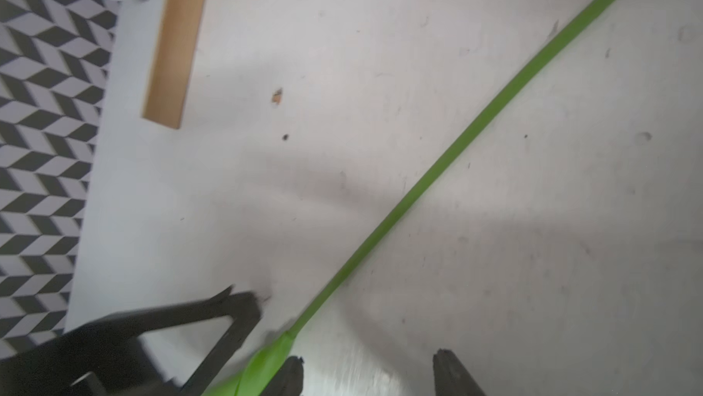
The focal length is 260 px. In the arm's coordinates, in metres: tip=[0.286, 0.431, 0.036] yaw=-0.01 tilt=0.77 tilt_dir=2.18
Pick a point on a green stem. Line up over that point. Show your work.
Green stem: at (596, 7)
Where the gripper would land: (378, 344)
Offset right in the picture ≈ 0.083 m
Offset up in the picture ≈ 0.116 m
Picture right, in the arm's axes = (cos(yaw), sin(yaw)) = (cos(-0.01), sin(-0.01)) = (1.000, -0.010)
Picture up, in the arm's axes = (-sin(yaw), cos(yaw)) = (0.010, 1.000)
Move = offset right × picture right + offset up × picture up = 0.083 × (1.000, -0.010) + 0.116 × (0.010, 1.000) = (0.084, 0.115) m
Goal = tip + move = (0.286, 0.431) + (0.084, 0.115) = (0.370, 0.546) m
Length of the move = √(0.084² + 0.115²) = 0.142 m
Lined up to begin with (within 0.02 m)? 0.142 ≥ 0.02, so no
